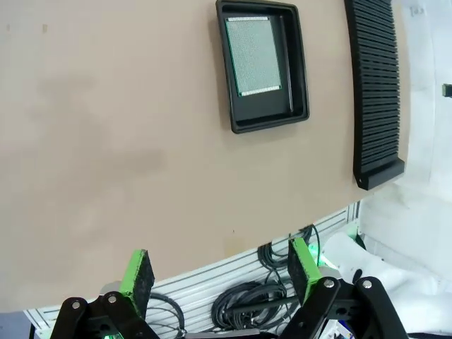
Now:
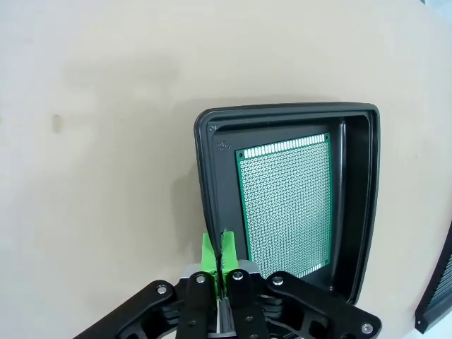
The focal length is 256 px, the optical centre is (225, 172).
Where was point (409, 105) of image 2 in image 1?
out of view
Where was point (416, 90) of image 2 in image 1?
out of view
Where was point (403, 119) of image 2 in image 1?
out of view
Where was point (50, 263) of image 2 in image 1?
[37, 115]
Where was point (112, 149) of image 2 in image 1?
[73, 34]
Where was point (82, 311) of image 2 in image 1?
[57, 151]
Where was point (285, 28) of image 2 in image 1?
out of view
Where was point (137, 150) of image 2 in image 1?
[86, 32]
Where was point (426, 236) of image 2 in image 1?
[322, 85]
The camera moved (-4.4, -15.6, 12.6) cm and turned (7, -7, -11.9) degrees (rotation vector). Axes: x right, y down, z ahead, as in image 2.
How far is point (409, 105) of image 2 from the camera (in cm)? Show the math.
Match in image 1: out of view, so can't triangulate
Estimated depth ≈ 22.3 cm
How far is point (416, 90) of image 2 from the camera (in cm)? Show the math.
Match in image 1: out of view, so can't triangulate
Estimated depth ≈ 22.2 cm
